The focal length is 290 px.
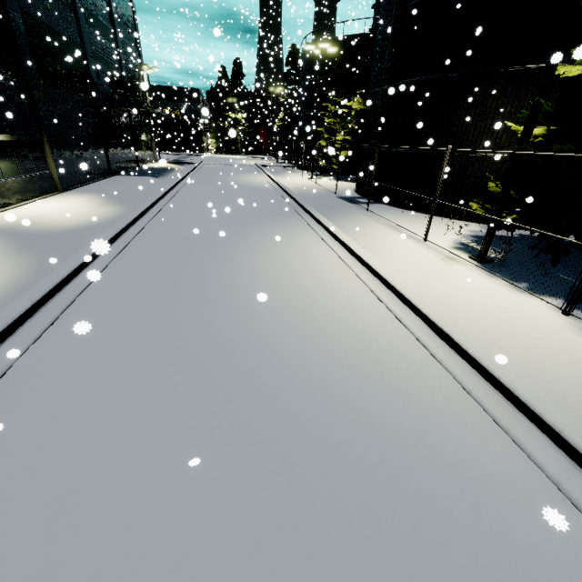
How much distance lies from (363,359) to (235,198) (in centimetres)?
1488

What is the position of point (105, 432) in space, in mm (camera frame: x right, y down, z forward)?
(-2169, 1657, 3410)

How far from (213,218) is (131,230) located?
3.47 meters

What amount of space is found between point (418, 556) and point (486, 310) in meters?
5.33

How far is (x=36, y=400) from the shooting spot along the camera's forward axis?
3.77 metres

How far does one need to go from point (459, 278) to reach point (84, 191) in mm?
19204

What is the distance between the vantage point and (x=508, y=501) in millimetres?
2936

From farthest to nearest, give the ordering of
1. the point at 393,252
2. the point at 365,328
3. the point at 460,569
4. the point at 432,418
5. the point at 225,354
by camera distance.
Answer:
1. the point at 393,252
2. the point at 365,328
3. the point at 225,354
4. the point at 432,418
5. the point at 460,569

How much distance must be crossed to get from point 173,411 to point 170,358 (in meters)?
1.06

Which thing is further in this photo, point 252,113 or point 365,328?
point 252,113

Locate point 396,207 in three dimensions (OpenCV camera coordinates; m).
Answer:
(5.97, -4.73, 16.53)

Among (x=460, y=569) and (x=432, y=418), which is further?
(x=432, y=418)

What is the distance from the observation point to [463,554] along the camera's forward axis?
2.54 m

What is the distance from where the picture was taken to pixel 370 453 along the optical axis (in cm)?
332

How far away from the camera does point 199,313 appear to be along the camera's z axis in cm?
582

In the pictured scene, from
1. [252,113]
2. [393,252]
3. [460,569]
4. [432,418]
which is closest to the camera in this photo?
[460,569]

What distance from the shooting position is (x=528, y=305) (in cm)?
658

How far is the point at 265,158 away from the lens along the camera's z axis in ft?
47.9

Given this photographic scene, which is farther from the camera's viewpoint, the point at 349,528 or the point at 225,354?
the point at 225,354

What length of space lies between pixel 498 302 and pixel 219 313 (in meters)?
6.21

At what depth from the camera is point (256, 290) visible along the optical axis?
6832 mm

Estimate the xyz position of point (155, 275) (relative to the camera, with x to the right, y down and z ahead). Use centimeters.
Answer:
(-338, -38, 728)

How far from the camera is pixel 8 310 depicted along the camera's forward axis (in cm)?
505
